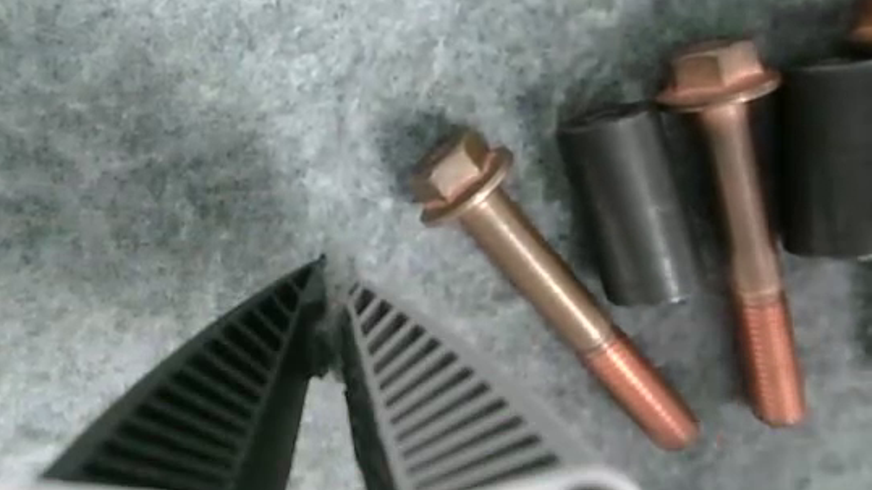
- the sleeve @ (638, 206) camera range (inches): 5
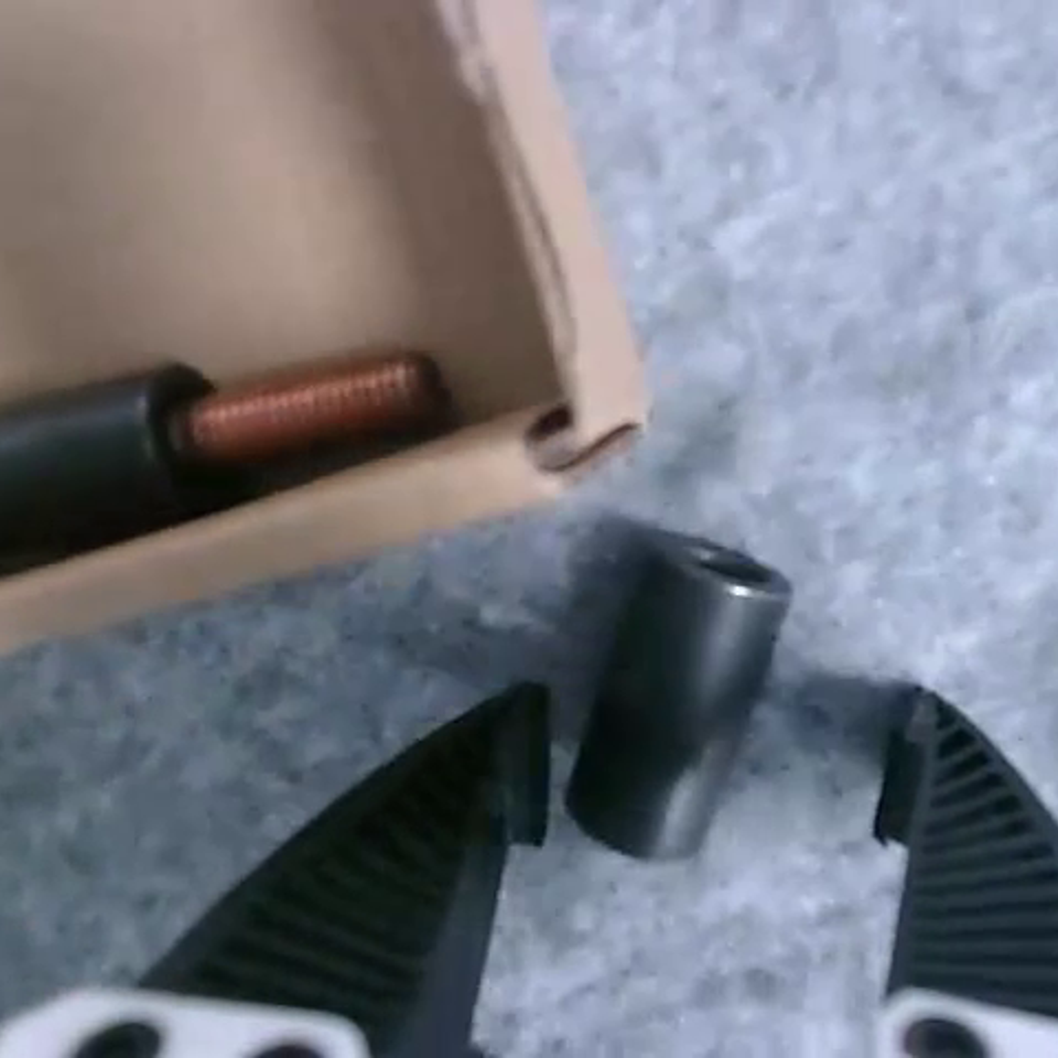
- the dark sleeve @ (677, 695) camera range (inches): 4
